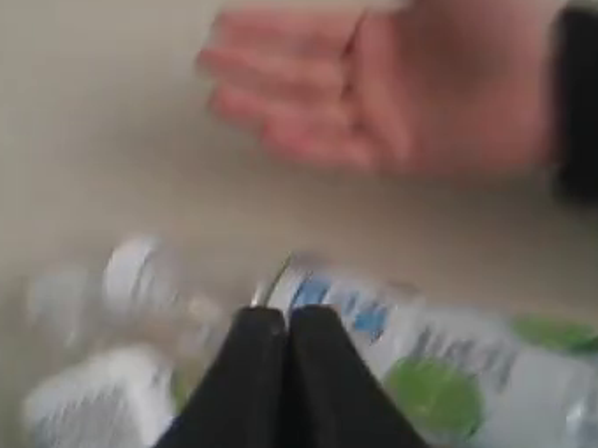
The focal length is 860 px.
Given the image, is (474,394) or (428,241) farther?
(428,241)

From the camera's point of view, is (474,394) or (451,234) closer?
(474,394)

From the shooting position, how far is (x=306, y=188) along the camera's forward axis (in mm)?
477

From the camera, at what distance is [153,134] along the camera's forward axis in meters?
0.520

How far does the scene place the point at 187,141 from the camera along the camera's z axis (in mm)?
511

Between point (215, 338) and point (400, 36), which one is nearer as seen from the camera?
point (400, 36)

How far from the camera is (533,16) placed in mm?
321

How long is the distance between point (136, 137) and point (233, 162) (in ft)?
0.223

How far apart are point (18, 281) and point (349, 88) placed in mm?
243

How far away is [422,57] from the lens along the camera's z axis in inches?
13.42

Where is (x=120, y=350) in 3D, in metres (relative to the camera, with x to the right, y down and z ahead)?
(-0.087, 0.061, 0.430)

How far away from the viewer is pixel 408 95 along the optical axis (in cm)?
34.9

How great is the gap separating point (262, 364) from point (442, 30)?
0.839 ft

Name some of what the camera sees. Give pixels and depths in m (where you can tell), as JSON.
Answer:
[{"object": "white-label bottle", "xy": [90, 420]}, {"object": "green-lime bottle", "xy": [479, 383], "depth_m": 0.341}]

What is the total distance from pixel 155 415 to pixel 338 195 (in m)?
0.150

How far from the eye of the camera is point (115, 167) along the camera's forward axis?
515mm

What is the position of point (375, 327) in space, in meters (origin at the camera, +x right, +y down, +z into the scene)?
(0.033, 0.044, 0.378)

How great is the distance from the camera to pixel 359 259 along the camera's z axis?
17.72 inches
